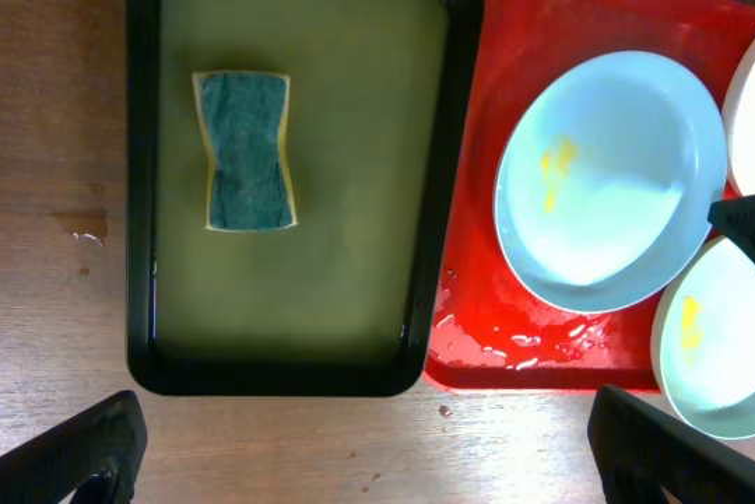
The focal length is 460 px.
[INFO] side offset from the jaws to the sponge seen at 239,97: left by 7.3 cm
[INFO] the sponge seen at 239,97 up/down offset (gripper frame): up by 3.9 cm
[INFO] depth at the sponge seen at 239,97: 25.4 cm
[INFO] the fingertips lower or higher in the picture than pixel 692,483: higher
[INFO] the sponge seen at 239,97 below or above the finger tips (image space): above
